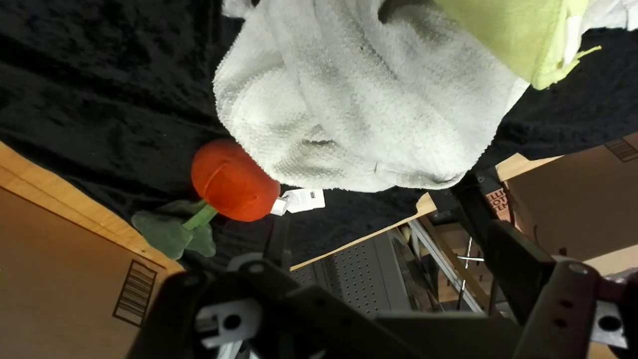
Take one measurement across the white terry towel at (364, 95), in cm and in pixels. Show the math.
Physical span ≈ 22.7 cm
Endpoints: (215, 95), (520, 95)
Span in the image = 520 − 215 = 305 px
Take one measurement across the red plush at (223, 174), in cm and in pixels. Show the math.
Physical span ≈ 8.4 cm
Endpoints: (199, 150), (265, 215)
Span in the image = √((265 − 199)² + (215 − 150)²) = 93 px
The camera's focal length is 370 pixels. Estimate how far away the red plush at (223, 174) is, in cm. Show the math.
Depth = focal length × physical span / span in the image = 370 × 8.4 / 93 = 33.4 cm
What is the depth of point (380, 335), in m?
0.077
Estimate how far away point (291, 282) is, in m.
0.107
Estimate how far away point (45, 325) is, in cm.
33.9
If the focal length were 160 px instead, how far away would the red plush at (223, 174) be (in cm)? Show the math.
Depth = focal length × physical span / span in the image = 160 × 8.4 / 93 = 14.5 cm
